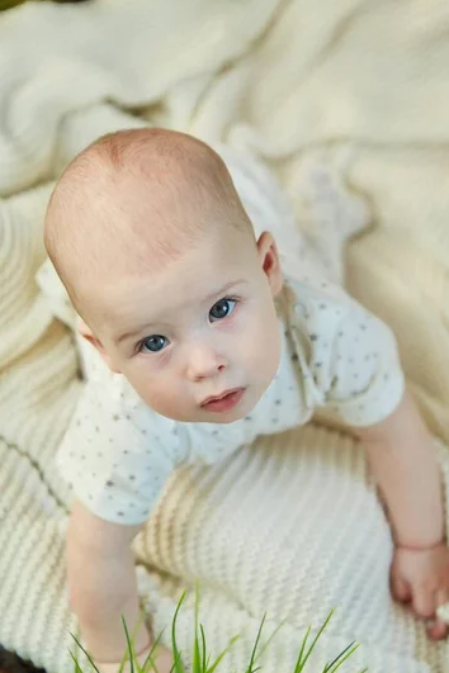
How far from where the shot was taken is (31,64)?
116 centimetres

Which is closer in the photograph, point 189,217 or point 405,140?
point 189,217

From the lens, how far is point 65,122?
119 centimetres

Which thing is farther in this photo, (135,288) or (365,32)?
(365,32)

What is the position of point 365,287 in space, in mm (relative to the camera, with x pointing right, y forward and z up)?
(182, 1140, 63)

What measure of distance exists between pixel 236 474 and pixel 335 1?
631mm

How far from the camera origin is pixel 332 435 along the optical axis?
3.41 feet

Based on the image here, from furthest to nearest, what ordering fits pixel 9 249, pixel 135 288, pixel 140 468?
1. pixel 9 249
2. pixel 140 468
3. pixel 135 288

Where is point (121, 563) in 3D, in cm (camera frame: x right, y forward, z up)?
(-10, 86, -22)

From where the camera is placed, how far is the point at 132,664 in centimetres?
70

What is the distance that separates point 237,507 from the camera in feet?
3.08

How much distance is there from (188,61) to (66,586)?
0.69 m

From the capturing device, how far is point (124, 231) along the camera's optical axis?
639 mm

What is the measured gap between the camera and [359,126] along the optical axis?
3.79 feet

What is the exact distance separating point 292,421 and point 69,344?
1.10 feet

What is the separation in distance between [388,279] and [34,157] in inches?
19.1

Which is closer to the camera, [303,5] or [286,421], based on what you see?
[286,421]

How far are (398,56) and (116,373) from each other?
0.61m

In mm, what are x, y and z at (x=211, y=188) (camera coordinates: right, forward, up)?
(-10, 662, 110)

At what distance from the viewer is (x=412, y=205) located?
3.72ft

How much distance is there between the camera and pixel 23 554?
3.09ft

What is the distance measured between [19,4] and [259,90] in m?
0.34

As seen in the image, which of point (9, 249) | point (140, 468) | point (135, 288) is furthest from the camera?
point (9, 249)
